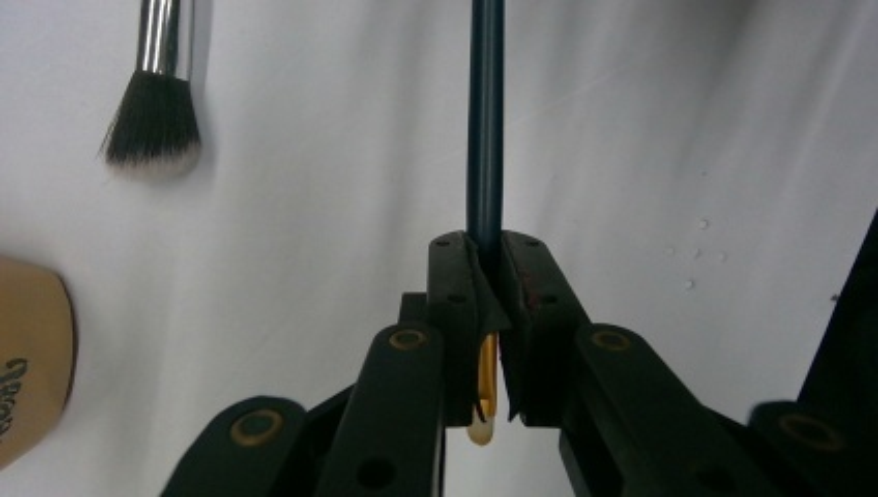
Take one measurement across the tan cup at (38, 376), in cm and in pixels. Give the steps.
True span ≈ 6.5 cm
Edges: (38, 266), (38, 442)
Span in the image = 442 - 266 = 176 px
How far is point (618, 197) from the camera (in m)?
0.159
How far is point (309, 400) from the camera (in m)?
0.175
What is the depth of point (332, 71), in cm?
15.3
